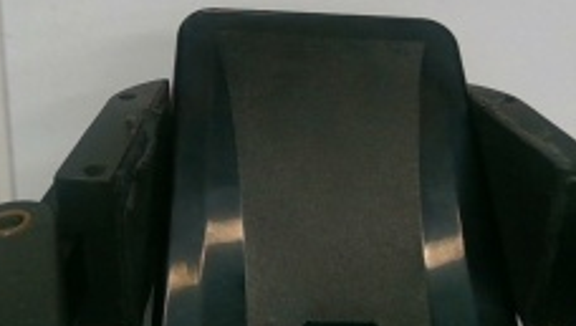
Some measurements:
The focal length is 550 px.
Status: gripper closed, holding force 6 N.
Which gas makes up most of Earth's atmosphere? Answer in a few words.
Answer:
Nitrogen
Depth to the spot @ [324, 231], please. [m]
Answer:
0.077 metres
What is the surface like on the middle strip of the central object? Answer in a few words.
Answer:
Matte and finely grained
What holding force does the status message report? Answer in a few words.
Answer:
6 N
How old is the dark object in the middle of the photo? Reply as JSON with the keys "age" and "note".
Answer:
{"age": null, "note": "The object's age can't be told from the photo."}
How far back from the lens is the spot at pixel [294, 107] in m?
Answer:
0.085 metres
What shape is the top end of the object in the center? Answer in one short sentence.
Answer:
It has a nearly straight top edge with rounded corners.
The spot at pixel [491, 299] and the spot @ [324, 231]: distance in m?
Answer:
0.024 metres
